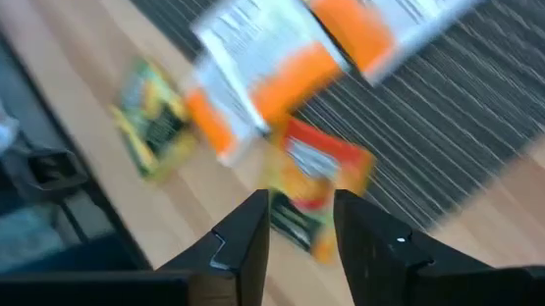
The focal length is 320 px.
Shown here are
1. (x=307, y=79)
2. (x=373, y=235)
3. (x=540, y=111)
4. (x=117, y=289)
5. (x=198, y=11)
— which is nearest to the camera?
(x=117, y=289)

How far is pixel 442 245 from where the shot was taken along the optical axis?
2.67 inches

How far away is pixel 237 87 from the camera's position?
21.3 cm

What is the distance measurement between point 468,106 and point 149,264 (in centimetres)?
28.2

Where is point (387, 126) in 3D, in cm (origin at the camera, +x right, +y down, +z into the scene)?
(6.1, -1.4, 17.0)

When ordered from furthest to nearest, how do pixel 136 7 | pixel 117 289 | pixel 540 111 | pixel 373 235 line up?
pixel 136 7
pixel 540 111
pixel 373 235
pixel 117 289

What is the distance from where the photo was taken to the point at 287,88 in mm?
194

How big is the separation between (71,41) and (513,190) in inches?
14.82

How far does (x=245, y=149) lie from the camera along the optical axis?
22.0 cm

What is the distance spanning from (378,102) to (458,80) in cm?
3.8

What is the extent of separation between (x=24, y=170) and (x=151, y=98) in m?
0.147

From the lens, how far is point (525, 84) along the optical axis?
0.450 feet

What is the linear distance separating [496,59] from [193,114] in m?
0.187

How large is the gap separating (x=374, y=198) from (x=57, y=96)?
1.125ft

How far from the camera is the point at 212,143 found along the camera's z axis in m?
0.233

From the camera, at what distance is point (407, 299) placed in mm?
61

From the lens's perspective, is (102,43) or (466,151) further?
(102,43)

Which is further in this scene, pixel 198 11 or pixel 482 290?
pixel 198 11

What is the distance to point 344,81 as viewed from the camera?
17.9 centimetres

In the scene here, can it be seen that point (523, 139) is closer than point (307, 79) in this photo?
Yes

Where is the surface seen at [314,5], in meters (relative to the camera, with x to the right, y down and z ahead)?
(0.024, -0.083, 0.180)

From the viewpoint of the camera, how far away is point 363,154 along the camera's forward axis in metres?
0.178

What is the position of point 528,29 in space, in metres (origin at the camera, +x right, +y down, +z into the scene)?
(0.110, -0.053, 0.134)
